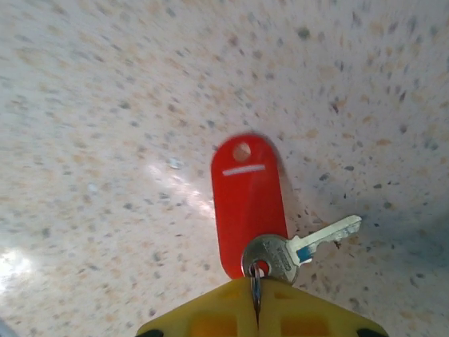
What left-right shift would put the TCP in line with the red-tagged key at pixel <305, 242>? right: 1.5 centimeters
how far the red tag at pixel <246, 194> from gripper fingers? 3.1 centimeters
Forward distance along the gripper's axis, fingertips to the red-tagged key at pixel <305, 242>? 1.4 centimeters
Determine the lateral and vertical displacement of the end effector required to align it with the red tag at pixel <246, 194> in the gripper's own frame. left: 0.4 centimeters, up: 2.3 centimeters
